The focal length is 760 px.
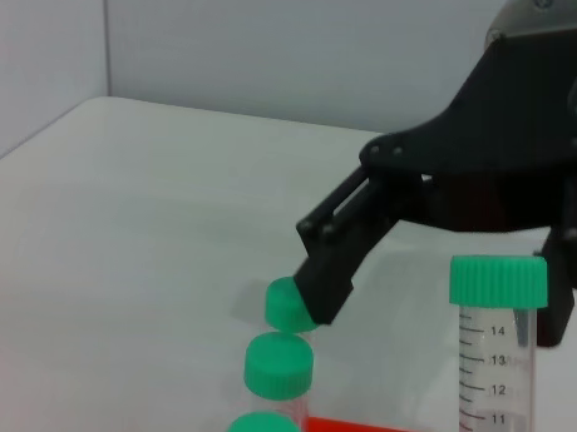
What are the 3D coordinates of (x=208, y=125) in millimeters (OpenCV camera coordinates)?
(-75, -85, 727)

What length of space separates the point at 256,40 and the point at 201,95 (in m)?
0.080

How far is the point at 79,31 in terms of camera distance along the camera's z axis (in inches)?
27.35

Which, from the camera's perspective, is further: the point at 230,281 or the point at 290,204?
the point at 290,204

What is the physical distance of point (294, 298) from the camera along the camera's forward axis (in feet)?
0.846

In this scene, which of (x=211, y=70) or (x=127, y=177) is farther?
(x=211, y=70)

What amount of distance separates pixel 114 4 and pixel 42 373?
0.451 metres

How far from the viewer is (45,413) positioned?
363 millimetres

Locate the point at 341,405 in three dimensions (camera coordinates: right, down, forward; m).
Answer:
(0.027, 0.097, 0.386)

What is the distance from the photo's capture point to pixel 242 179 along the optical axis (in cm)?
62.3

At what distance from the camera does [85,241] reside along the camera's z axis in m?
0.511

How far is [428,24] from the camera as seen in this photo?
0.718 m

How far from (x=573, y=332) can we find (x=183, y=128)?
39.8cm

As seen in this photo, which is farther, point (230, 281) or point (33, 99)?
point (33, 99)

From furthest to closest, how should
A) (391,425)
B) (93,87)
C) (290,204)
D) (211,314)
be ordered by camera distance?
(93,87), (290,204), (211,314), (391,425)

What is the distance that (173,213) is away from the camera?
1.831 feet

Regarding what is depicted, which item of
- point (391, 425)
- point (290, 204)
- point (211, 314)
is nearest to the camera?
point (391, 425)

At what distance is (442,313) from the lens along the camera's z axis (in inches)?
18.54

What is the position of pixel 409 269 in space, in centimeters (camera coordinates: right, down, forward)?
(8.2, 3.7, 51.7)

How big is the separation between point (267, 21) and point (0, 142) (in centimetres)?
27.3

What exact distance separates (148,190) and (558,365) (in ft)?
1.048

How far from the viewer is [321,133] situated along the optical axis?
28.96 inches

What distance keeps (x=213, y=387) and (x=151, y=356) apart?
0.137ft
